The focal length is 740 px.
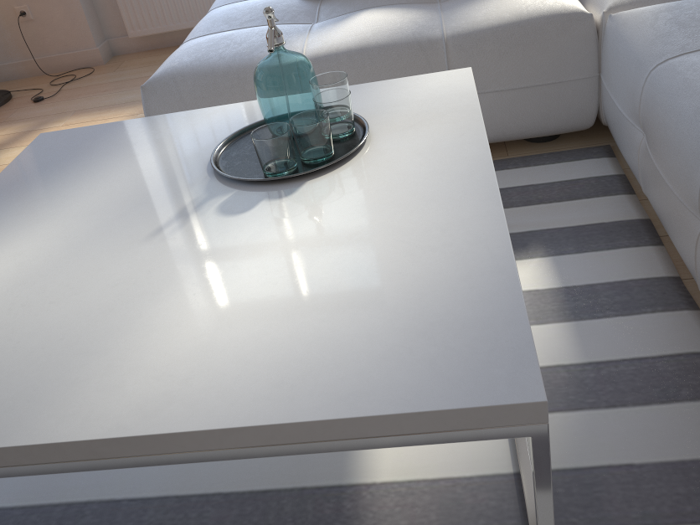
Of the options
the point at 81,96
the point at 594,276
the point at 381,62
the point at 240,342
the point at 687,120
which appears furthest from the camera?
the point at 81,96

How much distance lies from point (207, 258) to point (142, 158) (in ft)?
1.68

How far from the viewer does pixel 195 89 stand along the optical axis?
2.19m

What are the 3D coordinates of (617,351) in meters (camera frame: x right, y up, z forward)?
(0.53, -0.17, 1.47)

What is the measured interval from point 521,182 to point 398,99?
0.62 meters

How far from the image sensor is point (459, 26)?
2098 millimetres

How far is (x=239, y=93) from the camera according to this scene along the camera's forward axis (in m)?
2.18

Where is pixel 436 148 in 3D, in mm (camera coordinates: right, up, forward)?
(162, 213, 1383)

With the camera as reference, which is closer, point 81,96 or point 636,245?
point 636,245

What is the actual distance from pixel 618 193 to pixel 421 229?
1011 millimetres

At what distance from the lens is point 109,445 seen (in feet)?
2.93

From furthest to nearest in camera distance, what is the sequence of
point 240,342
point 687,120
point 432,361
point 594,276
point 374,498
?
point 594,276, point 687,120, point 374,498, point 240,342, point 432,361

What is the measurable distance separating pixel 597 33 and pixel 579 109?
0.21m

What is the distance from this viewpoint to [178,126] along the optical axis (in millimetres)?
1737

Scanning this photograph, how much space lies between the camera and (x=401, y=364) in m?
0.90

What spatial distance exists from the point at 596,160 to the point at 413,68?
59 centimetres

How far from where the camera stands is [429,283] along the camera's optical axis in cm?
103

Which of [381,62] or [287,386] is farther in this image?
[381,62]

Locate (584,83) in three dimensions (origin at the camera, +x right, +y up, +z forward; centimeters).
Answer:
(66, 51, 210)

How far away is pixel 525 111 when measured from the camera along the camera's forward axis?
2151mm

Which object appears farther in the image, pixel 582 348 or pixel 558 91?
pixel 558 91

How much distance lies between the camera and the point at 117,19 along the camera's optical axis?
408cm

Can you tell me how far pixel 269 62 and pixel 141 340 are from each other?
0.68 meters
